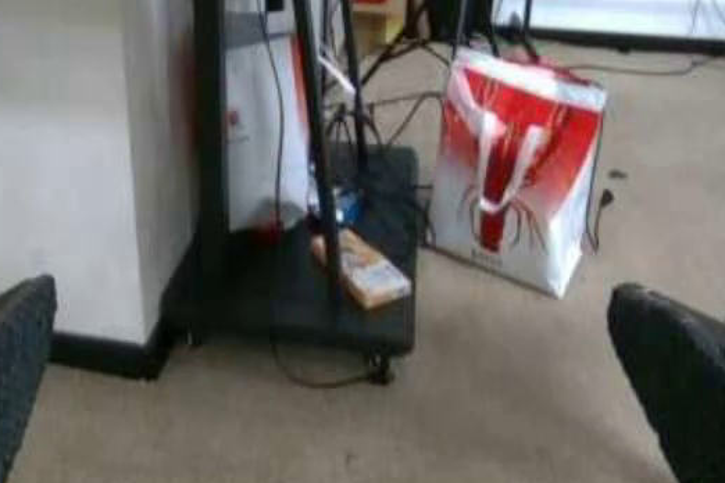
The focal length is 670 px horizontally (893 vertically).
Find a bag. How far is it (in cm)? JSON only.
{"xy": [521, 125], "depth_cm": 121.3}
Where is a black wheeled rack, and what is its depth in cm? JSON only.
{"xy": [239, 285], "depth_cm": 113.3}
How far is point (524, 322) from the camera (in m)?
1.208
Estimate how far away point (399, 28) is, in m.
2.496
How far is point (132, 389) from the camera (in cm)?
106.1
